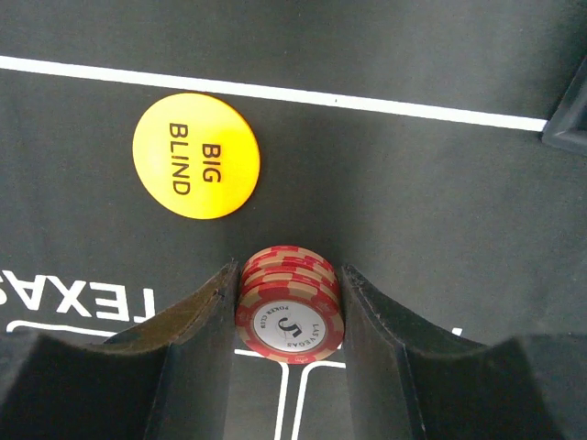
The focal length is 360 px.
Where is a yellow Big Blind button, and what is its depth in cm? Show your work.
Pixel: (194, 146)
Opposite edges: (133, 156), (259, 156)
Size in pixels = 259 - 133 = 126 px
Actual size ≈ 4.9 cm
Depth = focal length * actual size / size in pixels = 360 * 4.9 / 126 = 14.0 cm
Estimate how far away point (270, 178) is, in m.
0.14
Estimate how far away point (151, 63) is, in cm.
12.6
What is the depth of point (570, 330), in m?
0.16
